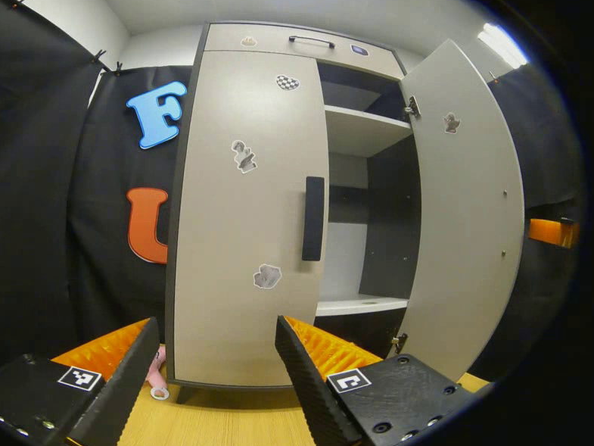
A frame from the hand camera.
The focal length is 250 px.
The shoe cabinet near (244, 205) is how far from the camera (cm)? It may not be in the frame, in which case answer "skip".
35.9 cm
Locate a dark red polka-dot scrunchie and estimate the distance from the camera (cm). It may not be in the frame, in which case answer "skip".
skip
